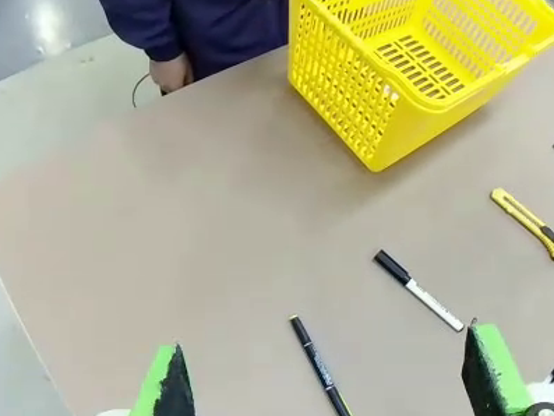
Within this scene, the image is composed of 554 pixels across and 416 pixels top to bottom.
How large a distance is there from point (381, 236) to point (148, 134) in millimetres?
319

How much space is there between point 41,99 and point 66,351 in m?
1.489

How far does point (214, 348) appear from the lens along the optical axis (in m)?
0.512

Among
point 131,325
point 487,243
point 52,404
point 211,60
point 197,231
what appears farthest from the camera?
point 52,404

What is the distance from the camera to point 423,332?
0.557 m

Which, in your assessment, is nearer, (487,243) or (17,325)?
(487,243)

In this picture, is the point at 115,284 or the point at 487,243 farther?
the point at 487,243

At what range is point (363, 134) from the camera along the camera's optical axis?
0.600 m

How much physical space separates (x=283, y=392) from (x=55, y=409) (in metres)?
1.040

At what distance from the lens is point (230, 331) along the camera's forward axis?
0.524 meters

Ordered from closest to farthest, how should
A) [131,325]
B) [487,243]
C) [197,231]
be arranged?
[131,325], [197,231], [487,243]

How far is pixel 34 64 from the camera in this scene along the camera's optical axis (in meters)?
1.771

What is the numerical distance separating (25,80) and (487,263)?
1.761 metres

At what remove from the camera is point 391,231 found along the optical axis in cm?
61.6

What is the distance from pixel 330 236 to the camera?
1.960 ft

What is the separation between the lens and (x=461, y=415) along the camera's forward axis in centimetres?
51.4

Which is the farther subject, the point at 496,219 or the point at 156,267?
the point at 496,219

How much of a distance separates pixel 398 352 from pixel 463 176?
0.922 ft

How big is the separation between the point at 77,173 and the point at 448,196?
0.483m

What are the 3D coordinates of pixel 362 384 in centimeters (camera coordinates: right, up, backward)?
(9.1, -19.1, -51.7)

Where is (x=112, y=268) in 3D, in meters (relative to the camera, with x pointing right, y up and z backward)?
(-0.182, -0.066, -0.533)

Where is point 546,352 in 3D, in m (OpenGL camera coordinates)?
(0.347, -0.188, -0.570)

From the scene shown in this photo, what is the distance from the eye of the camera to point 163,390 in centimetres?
12.5
